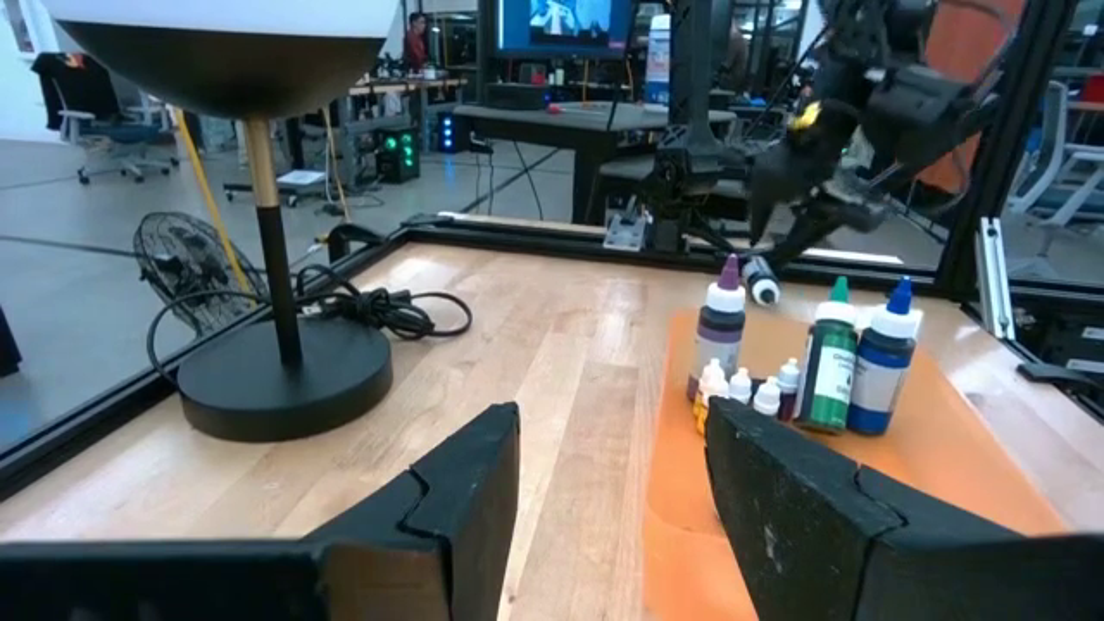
Operator: I'd like the real length of the small bottle @ (887, 344), please. (in millimeters) Number only.
Robot: 116
Operator: Give me the direct distance from the small bottle @ (887, 344) to the tiny dark food coloring bottle @ (834, 342). (in millimeters) Number only.
Robot: 34
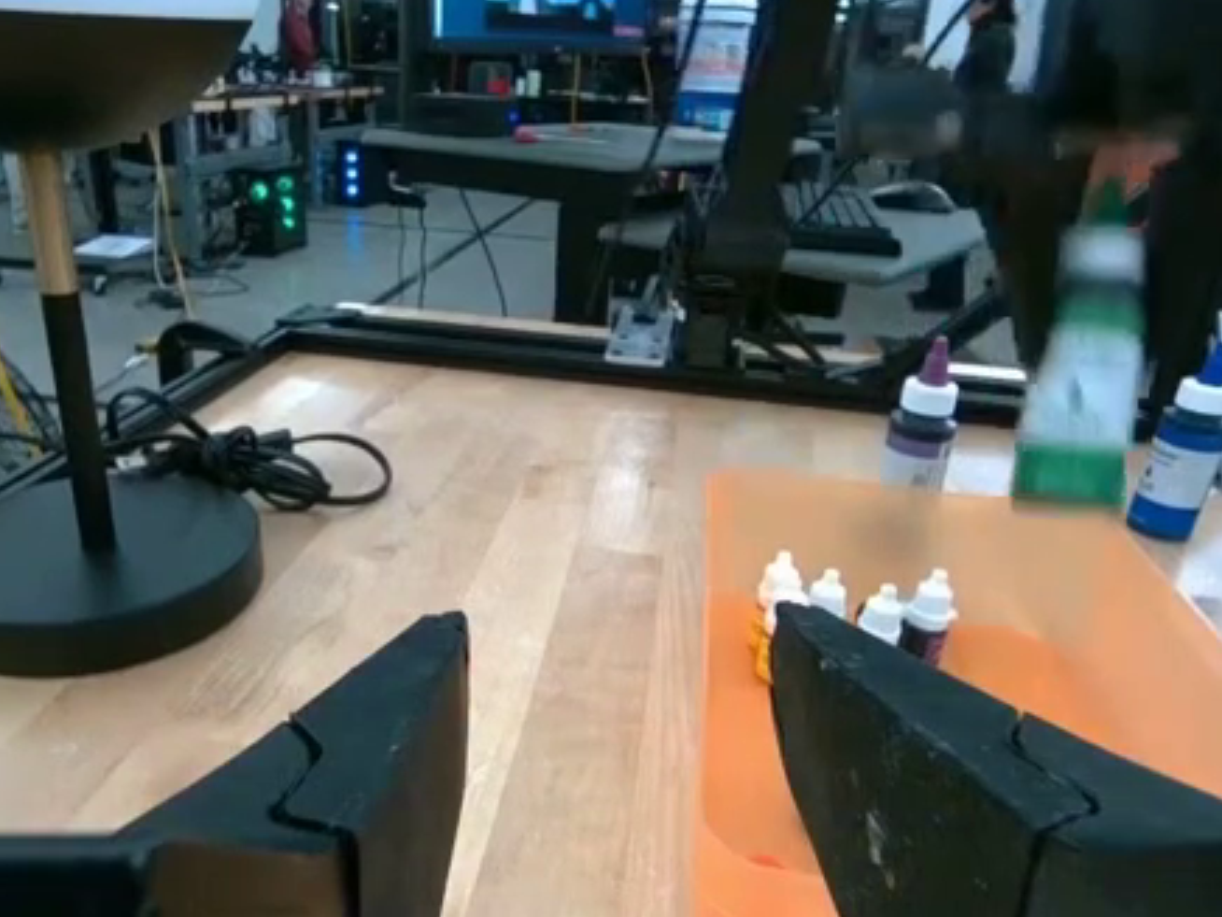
Operator: I'd like the real length of the green-capped bottle @ (1077, 416), please. (in millimeters) Number only.
Robot: 107
Operator: Give me the direct distance from the green-capped bottle @ (1077, 416) to the small bottle @ (1189, 444). (in millimeters) Number only.
Robot: 294
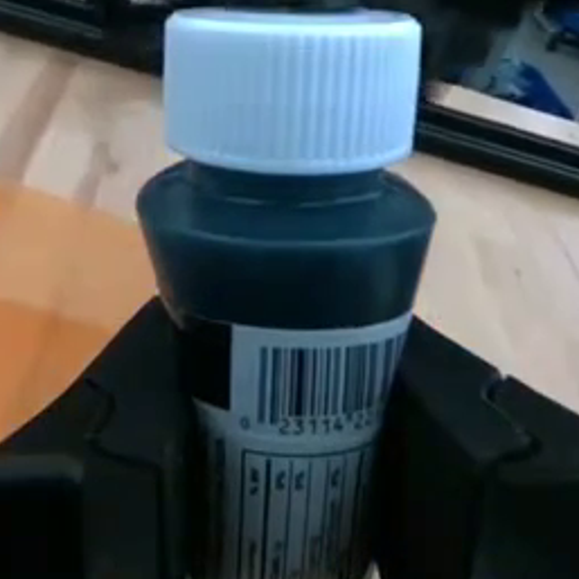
Operator: I'd like the real length of the white cap, please. (in millimeters) Number only.
Robot: 27
Operator: Give me the direct distance from the bottle @ (284, 226) to the white cap @ (294, 84). (in millimeters) Number only.
Robot: 14
